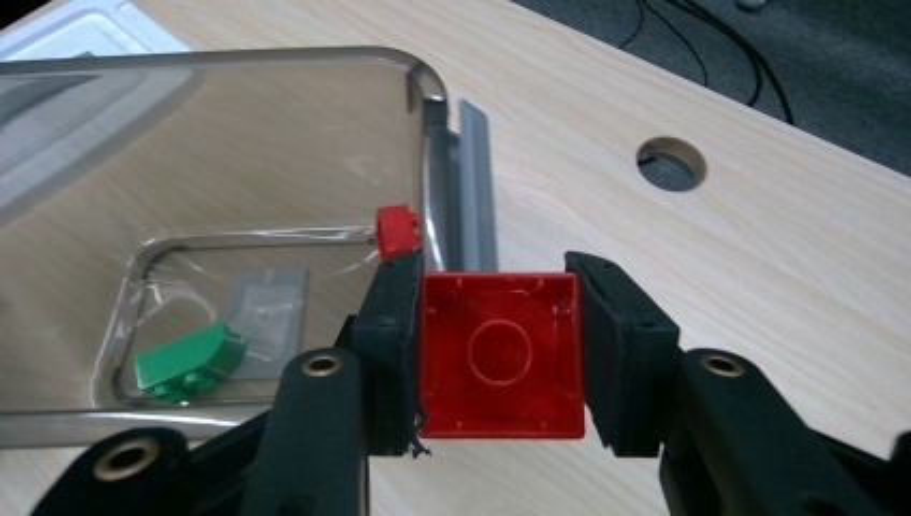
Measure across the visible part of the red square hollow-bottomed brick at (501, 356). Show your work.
Physical size ~ 3.0 cm
Opposite edges: (501, 274), (501, 437)
Size in pixels = 437 - 274 = 163 px
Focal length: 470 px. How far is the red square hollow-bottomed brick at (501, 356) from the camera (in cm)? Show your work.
Depth = focal length * physical size / size in pixels = 470 * 3.0 / 163 = 8.7 cm
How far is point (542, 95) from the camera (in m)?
0.372
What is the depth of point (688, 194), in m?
0.325
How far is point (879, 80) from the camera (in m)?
1.247
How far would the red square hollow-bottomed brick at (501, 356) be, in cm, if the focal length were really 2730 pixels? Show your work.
Depth = focal length * physical size / size in pixels = 2730 * 3.0 / 163 = 50.2 cm
